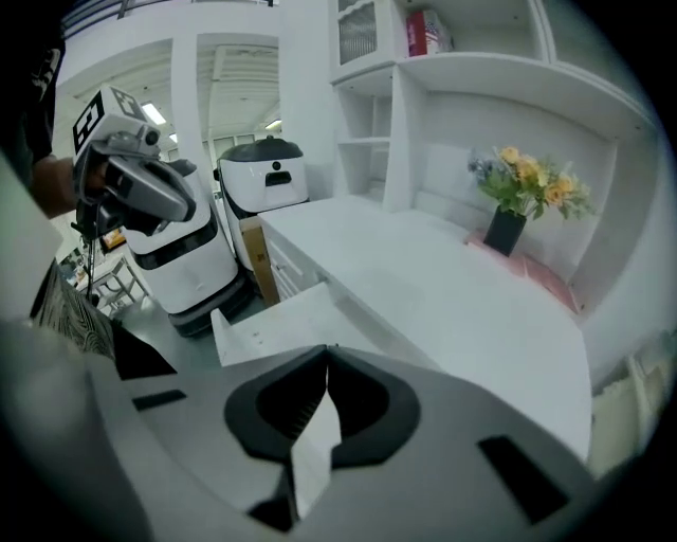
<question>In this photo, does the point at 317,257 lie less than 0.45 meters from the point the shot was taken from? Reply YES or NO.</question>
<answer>YES</answer>
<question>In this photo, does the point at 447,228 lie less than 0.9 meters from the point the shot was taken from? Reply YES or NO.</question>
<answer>YES</answer>
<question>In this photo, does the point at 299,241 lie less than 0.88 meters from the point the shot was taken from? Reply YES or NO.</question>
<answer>YES</answer>
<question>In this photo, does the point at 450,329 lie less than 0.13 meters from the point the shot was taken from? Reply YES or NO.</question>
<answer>NO</answer>
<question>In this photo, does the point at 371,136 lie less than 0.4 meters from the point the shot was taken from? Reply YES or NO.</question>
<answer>NO</answer>
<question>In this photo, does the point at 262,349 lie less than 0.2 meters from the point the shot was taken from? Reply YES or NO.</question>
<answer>NO</answer>
